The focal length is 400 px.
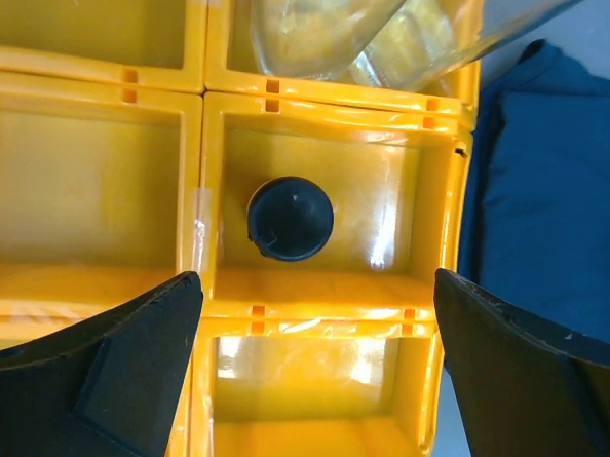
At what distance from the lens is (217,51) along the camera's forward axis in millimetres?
201

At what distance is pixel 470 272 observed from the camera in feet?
0.980

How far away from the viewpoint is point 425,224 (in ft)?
0.948

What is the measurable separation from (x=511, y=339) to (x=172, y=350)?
9.4cm

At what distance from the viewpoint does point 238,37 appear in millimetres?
219

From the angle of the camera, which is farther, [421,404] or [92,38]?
[421,404]

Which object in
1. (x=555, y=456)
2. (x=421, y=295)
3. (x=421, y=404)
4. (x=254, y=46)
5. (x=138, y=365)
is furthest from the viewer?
(x=421, y=404)

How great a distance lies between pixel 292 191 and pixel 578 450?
0.465 feet

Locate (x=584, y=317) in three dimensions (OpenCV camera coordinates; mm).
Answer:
(208, 66, 291)

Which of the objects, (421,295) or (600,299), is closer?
(421,295)

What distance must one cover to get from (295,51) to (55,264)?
0.674ft

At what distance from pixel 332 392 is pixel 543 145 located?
24.6 centimetres

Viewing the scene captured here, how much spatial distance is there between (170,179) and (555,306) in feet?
0.959

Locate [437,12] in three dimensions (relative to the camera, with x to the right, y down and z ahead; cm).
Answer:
(8.1, -13.1, 24.0)

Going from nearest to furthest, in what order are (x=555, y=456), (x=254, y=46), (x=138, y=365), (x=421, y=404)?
(x=555, y=456), (x=138, y=365), (x=254, y=46), (x=421, y=404)

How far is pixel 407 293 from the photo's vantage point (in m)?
0.260

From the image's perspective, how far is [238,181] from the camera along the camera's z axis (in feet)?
0.934

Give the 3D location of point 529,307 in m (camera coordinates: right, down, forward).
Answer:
(0.166, 0.059, 0.291)

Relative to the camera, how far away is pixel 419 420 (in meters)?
0.289

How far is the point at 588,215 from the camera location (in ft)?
0.961

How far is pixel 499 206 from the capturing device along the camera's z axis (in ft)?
0.946

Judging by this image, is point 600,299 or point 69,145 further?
point 600,299

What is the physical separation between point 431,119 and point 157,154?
0.587 feet
